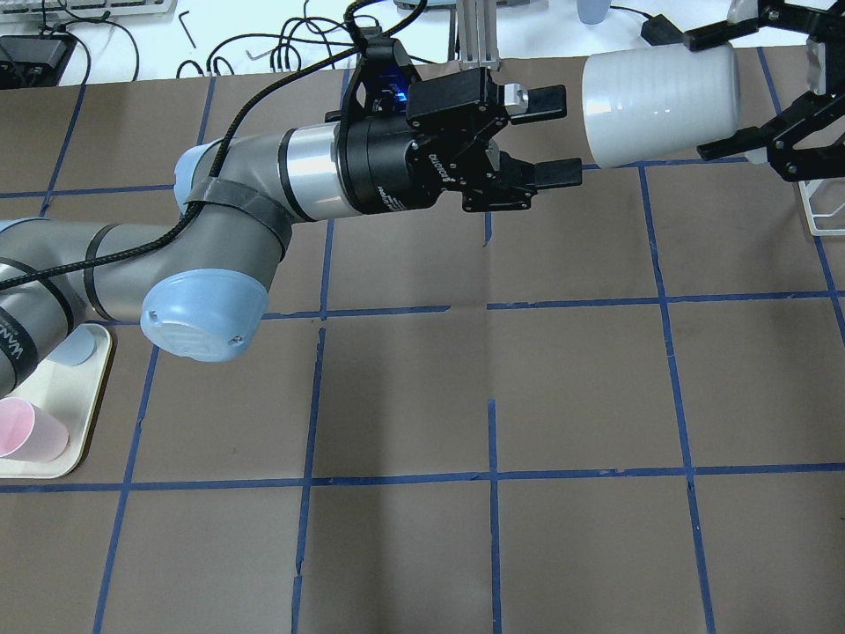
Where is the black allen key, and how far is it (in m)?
(180, 17), 1.290 m
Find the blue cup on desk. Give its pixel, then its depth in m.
(591, 12), 1.189 m
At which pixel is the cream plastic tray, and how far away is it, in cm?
(46, 432), 78.2 cm
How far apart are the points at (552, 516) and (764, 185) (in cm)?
59.6
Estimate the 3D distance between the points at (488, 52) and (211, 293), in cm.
77.4
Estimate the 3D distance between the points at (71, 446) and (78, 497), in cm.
7.0
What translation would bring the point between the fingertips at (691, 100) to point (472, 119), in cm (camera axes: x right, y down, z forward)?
-13.5, -0.4, 4.9
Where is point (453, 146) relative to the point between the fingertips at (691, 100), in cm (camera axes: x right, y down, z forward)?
-14.8, 1.0, 6.4
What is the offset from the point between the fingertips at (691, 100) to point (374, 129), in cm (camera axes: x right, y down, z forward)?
-20.8, -0.6, 7.6
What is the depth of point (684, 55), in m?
0.358
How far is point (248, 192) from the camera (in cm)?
46.6
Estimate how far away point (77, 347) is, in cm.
85.2
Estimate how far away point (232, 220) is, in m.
0.450
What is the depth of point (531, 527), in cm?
75.6
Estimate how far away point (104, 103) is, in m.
1.092
